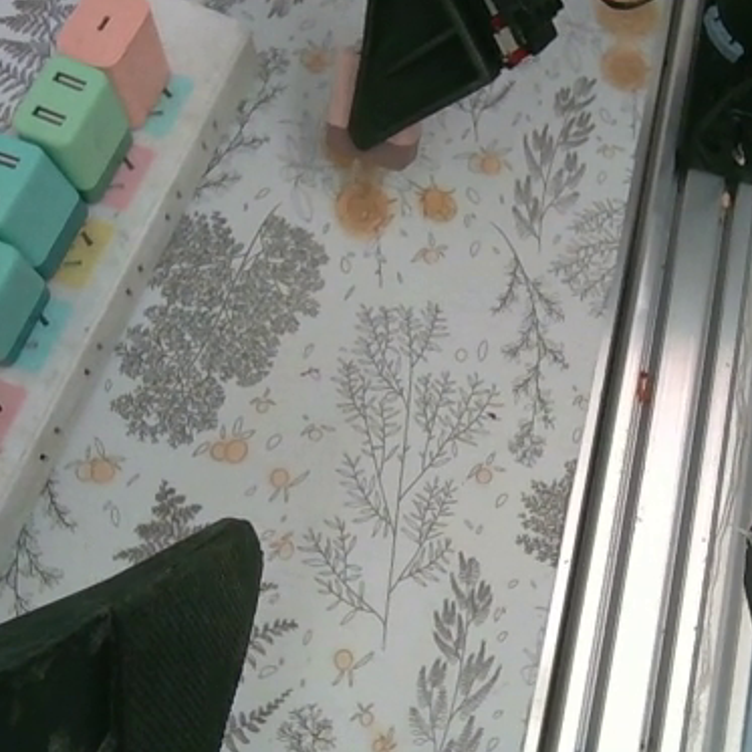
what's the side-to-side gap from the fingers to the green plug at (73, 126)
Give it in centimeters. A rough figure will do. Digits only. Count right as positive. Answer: -17
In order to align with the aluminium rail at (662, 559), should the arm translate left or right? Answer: right
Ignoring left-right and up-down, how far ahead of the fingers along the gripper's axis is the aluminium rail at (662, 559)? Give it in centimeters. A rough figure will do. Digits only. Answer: 12
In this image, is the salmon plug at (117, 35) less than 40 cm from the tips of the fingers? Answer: yes
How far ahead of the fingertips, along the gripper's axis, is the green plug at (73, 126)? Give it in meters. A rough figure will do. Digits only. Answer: 0.22
